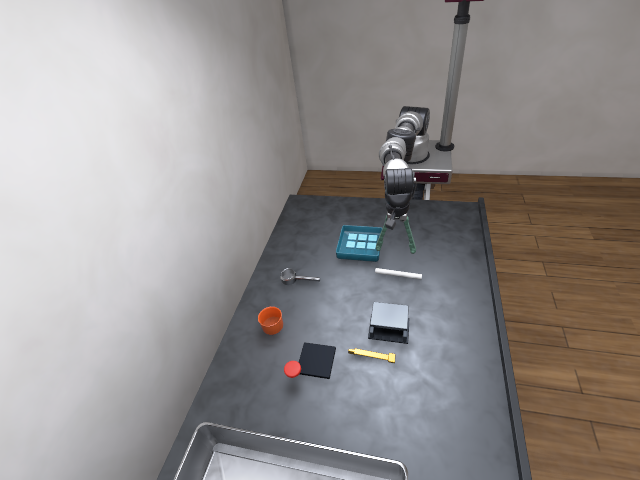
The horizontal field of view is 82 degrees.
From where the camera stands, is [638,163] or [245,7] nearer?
[245,7]

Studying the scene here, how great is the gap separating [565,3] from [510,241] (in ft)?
5.13

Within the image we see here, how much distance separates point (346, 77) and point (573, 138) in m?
1.86

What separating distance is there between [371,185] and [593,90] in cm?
175.1

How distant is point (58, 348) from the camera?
43.71 inches

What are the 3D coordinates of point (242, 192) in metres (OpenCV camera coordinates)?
(-0.479, -0.293, 2.257)

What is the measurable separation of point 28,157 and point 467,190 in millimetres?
2952

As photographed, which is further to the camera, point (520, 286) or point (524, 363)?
point (520, 286)

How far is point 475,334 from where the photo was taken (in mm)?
1088

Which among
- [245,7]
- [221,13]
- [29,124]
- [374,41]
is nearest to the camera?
[29,124]

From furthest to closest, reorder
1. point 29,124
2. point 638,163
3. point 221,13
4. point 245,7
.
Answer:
point 638,163 > point 245,7 > point 221,13 > point 29,124

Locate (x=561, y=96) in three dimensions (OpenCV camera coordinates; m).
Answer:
(1.787, -1.062, 2.704)

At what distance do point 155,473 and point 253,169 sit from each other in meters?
1.71

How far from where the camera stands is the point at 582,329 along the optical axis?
6.746 ft

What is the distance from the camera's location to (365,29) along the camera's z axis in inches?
105.66

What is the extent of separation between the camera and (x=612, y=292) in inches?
87.13

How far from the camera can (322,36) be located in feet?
9.12

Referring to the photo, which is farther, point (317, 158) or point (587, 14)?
point (317, 158)

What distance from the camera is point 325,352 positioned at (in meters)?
1.09

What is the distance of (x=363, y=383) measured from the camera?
1.01m

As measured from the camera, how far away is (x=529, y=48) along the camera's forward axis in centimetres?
254.5

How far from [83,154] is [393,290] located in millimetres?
1091

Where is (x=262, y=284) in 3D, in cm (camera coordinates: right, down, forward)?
(-20.9, 16.2, 132.8)
